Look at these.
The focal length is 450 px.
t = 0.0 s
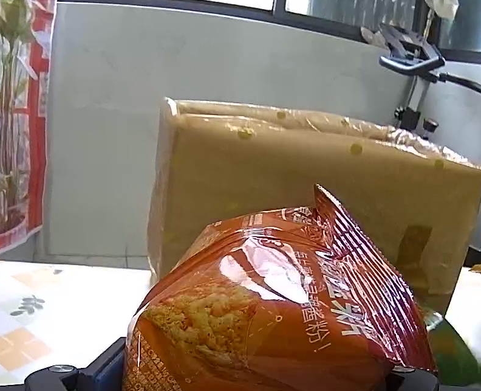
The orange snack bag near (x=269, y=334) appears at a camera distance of 9.8 cm.
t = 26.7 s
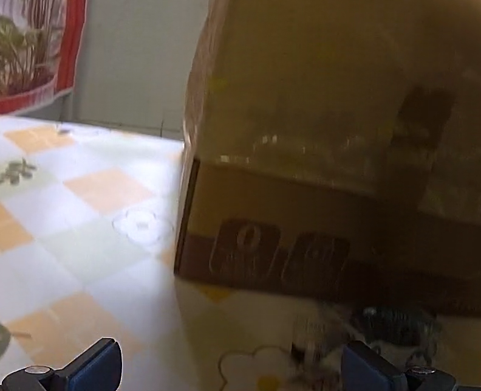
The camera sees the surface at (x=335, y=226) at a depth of 23.4 cm.
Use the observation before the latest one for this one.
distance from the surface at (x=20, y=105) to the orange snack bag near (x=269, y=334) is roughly 123.5 cm
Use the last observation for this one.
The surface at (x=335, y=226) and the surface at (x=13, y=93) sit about 101.4 cm from each other.
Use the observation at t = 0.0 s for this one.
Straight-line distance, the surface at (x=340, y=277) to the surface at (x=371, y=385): 3.3 cm.
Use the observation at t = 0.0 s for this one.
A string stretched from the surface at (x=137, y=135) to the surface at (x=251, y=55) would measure 49.8 cm.
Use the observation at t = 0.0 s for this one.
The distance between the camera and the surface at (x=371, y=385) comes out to 9.7 cm.
